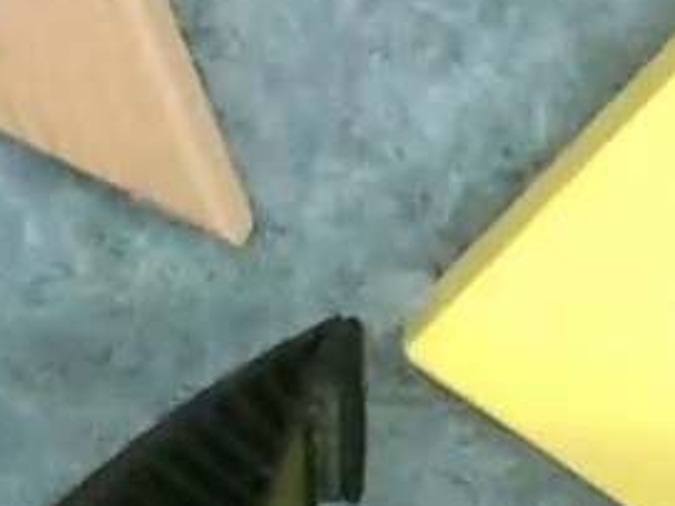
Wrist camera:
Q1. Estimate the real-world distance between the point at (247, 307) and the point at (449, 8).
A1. 4.5 cm

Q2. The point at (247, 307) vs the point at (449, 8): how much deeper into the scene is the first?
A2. 2.4 cm

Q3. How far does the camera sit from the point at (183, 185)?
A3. 11.9 cm

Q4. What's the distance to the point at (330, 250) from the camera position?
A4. 13.1 cm

